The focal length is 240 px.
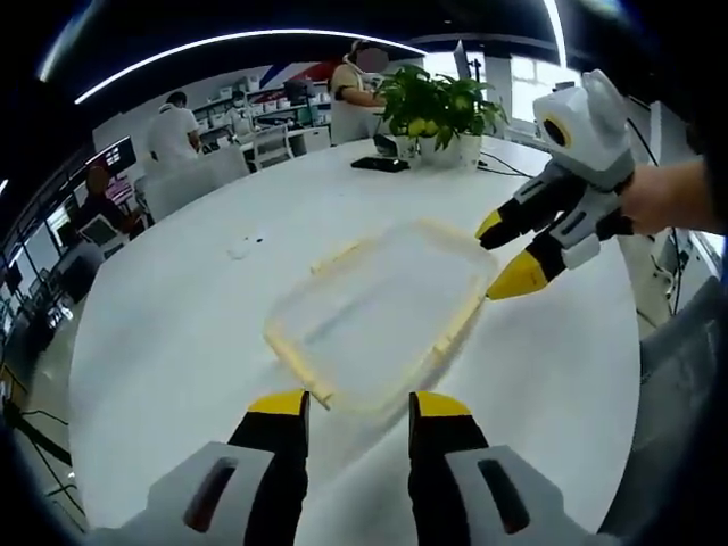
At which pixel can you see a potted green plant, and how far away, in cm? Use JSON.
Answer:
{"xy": [438, 108], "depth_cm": 48.8}

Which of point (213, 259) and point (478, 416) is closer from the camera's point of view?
point (478, 416)

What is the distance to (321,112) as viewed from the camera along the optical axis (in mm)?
3729

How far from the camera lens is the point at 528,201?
0.165 m

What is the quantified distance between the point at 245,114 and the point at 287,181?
15.259 ft

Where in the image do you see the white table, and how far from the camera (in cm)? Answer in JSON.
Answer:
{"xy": [182, 330], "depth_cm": 24.1}

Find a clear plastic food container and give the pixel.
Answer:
[381, 311]

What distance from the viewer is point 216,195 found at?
690mm

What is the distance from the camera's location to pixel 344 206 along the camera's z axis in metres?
0.447

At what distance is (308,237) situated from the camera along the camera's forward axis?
1.214 ft

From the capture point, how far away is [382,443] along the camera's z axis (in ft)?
0.478

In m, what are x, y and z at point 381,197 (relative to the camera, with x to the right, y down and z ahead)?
(0.043, -0.170, 0.466)

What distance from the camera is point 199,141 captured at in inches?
66.43

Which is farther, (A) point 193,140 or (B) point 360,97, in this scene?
(A) point 193,140

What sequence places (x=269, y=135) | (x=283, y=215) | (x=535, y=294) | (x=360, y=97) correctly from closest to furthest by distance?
1. (x=535, y=294)
2. (x=283, y=215)
3. (x=360, y=97)
4. (x=269, y=135)

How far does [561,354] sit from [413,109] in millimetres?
637

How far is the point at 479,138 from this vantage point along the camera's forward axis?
525 millimetres

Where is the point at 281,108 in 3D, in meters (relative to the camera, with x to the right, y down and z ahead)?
(-1.818, -3.999, 4.305)

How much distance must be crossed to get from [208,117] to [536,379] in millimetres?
5917

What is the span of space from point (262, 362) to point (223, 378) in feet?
0.147
